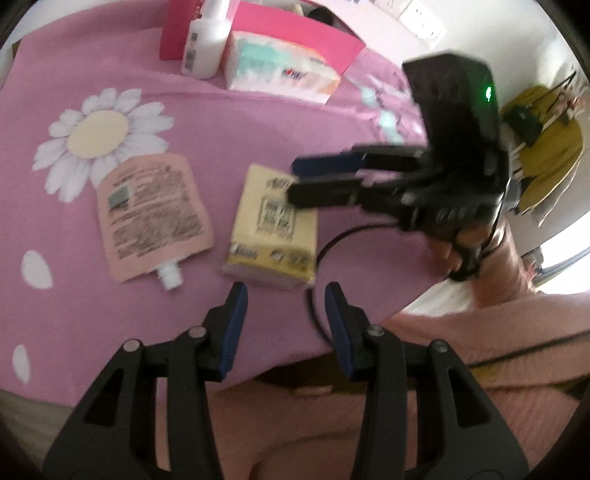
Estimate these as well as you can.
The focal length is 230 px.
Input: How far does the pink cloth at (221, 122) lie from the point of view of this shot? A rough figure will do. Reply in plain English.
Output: Depth: 18 cm.
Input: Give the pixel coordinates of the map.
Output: I don't see any map in this image.
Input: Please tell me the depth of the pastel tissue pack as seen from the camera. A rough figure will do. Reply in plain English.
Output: About 19 cm from the camera.
